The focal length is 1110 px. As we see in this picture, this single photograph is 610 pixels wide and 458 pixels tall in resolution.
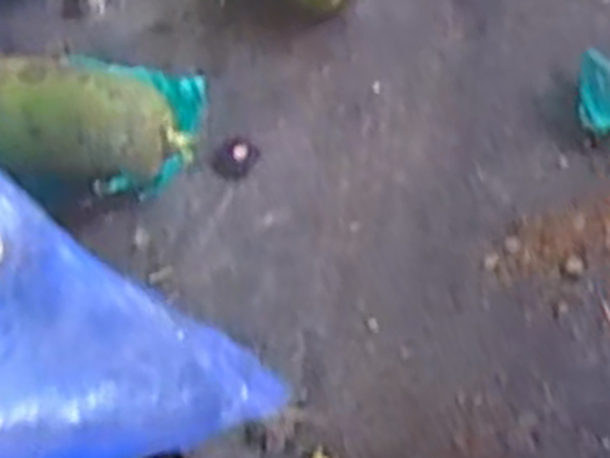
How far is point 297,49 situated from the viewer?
2.143 ft

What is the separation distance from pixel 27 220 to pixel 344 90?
10.84 inches

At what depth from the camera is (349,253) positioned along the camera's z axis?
1.872ft

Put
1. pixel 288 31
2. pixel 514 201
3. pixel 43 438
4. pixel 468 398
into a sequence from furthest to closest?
pixel 288 31 → pixel 514 201 → pixel 468 398 → pixel 43 438

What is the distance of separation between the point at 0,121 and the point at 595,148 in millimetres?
316

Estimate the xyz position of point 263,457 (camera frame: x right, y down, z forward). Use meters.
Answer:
(-0.019, 0.104, 0.509)

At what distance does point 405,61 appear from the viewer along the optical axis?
0.648 meters

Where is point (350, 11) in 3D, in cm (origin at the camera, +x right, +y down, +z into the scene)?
(2.7, -13.0, 65.8)

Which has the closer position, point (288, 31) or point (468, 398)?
point (468, 398)

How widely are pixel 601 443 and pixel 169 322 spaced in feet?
0.697

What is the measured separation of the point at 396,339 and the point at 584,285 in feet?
0.325

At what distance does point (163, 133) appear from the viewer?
0.564 metres

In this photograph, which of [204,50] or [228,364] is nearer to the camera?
[228,364]

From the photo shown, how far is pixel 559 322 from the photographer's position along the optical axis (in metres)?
0.549

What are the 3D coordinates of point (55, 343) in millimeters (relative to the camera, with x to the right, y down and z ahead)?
(-90, 41, 401)

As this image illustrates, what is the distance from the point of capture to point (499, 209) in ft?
1.940

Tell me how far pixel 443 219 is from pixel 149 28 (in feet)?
0.709

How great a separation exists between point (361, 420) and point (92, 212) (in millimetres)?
180

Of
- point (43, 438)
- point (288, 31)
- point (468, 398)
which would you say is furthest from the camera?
point (288, 31)

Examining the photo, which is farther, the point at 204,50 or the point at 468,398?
the point at 204,50

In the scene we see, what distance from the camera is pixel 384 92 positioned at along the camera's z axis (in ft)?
2.077

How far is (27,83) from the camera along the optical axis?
1.834 feet

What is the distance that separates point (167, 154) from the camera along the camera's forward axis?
57.4 centimetres
